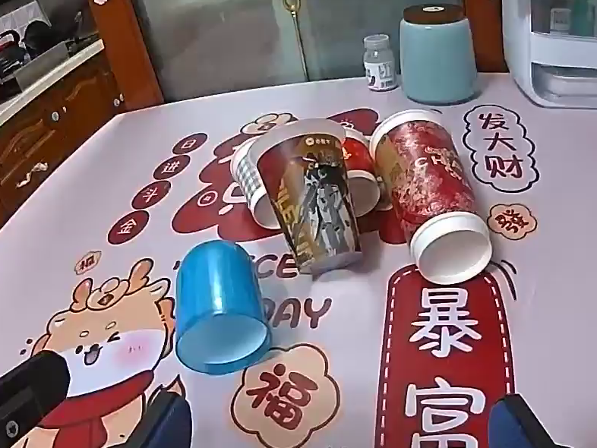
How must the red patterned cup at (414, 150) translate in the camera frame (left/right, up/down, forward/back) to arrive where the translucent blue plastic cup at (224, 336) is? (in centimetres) 15.2 cm to the left, 15.8 cm down and 6.4 cm back
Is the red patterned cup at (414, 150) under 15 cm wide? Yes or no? Yes
